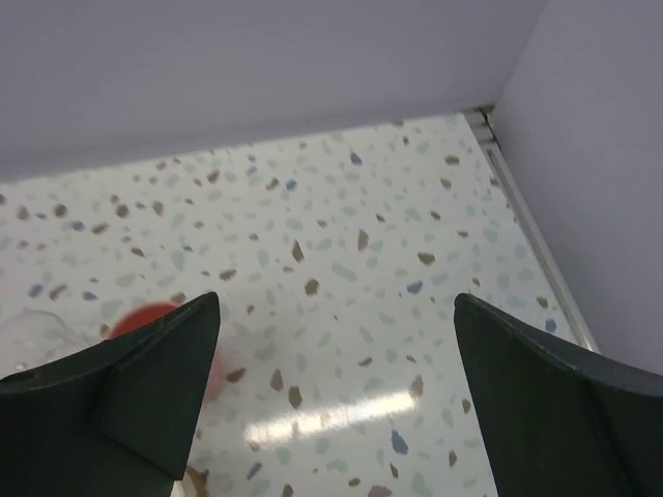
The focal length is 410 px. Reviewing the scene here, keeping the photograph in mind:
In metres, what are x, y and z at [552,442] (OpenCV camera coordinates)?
(0.043, 0.038, 0.081)

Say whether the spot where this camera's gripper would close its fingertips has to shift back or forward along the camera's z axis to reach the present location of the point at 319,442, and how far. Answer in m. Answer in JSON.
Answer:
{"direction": "forward", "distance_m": 0.215}

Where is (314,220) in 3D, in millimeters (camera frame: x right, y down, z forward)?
(-29, -40, 473)

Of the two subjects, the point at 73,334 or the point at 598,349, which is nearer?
the point at 73,334

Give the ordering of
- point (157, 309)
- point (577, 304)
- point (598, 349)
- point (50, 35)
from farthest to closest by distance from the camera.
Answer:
point (577, 304), point (598, 349), point (50, 35), point (157, 309)

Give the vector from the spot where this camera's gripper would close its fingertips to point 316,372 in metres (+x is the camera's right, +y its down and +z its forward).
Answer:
(-0.021, 0.096, 0.244)

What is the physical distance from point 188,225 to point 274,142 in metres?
0.154

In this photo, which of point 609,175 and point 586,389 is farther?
point 609,175

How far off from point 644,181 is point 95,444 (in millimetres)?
451

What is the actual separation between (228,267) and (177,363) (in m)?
0.338

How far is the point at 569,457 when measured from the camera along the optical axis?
2.96 inches

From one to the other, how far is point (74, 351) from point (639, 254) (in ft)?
1.820

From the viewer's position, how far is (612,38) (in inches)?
14.94

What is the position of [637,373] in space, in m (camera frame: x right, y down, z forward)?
(0.058, 0.023, 0.078)

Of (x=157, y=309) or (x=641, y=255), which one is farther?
(x=641, y=255)

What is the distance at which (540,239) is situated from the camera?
486 mm

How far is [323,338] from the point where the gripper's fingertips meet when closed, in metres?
0.268

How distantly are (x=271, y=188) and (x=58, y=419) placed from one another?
0.440 m

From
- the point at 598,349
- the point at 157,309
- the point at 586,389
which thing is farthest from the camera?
the point at 598,349

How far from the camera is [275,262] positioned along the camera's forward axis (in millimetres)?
445

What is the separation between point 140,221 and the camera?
0.463 metres

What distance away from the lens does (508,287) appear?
1.452 ft

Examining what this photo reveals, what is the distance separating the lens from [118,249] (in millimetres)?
445

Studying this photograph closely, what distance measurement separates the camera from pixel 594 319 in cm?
44.6

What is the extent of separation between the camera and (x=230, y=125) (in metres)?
0.510

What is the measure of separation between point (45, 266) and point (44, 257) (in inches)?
0.46

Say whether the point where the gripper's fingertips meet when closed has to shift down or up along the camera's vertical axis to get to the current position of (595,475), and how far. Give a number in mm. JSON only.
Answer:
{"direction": "down", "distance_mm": 21}
